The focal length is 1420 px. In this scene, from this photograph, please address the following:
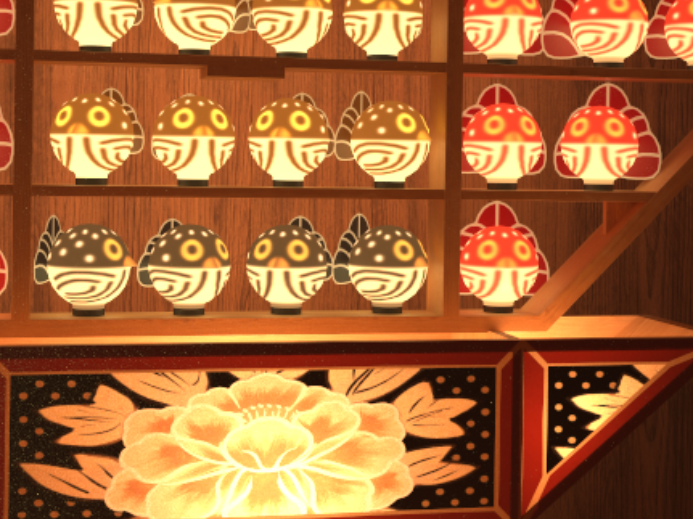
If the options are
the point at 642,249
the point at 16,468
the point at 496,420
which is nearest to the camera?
the point at 16,468

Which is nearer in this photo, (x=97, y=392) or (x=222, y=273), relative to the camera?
(x=97, y=392)

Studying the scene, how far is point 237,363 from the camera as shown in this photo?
227cm

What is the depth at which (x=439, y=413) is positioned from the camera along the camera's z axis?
2.35 metres

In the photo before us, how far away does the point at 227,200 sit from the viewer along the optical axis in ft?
9.86

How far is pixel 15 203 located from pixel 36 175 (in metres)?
0.63

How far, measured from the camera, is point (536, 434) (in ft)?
7.86

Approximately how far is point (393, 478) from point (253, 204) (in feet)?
2.85

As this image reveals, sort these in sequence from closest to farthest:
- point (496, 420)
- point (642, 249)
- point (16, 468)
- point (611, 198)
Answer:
point (16, 468)
point (496, 420)
point (611, 198)
point (642, 249)

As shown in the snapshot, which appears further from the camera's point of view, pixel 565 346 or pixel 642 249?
pixel 642 249

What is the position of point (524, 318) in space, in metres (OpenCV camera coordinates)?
(0.31, 0.10, 2.51)

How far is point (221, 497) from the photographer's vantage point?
7.49ft

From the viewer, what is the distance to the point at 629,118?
262 centimetres

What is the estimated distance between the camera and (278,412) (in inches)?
90.3

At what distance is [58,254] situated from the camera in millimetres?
2333

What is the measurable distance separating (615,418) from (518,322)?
0.23m

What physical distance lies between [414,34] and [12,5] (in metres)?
0.69

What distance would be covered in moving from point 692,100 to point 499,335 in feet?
3.51

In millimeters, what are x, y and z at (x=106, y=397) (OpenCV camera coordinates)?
(-374, 214, 2229)

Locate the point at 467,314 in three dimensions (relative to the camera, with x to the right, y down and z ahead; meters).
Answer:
(0.21, 0.09, 2.51)

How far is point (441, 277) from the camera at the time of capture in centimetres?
248

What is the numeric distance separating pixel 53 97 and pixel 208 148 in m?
0.69

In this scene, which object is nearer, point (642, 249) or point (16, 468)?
point (16, 468)
